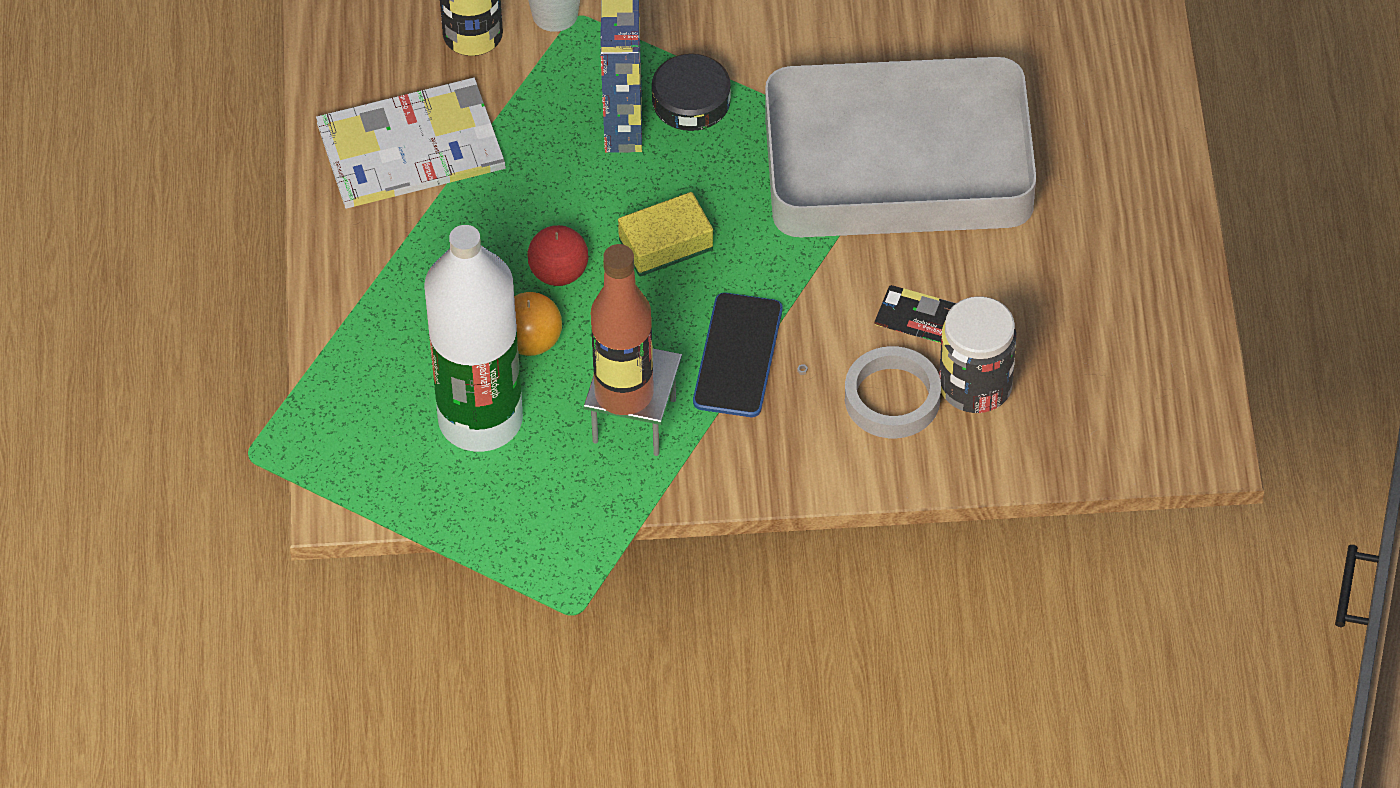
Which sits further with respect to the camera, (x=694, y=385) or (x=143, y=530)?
(x=143, y=530)

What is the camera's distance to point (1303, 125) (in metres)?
5.798

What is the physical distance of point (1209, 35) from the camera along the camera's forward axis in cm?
588.2

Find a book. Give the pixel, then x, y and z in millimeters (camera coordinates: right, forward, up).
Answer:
(410,143), at (-311, 4914, 269)

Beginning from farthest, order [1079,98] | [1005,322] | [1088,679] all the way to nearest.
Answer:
[1088,679] → [1079,98] → [1005,322]

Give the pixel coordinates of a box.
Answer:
(621, 75)

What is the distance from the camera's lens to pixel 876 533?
5456 millimetres

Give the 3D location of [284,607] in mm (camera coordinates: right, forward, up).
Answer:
(-491, 5405, -252)

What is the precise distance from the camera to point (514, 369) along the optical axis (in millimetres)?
4625

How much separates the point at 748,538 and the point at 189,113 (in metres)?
0.959

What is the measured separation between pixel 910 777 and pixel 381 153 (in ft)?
3.214

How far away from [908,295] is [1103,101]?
338mm

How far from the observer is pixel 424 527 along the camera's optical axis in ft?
15.250

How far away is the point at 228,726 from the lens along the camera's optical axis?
17.433 ft

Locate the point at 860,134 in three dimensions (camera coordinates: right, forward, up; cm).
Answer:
(17.3, 492.5, 27.9)

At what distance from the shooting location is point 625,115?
4.864 m

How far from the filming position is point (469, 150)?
16.101 ft

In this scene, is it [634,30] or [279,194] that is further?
[279,194]

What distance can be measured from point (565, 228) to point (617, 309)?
12.26 inches
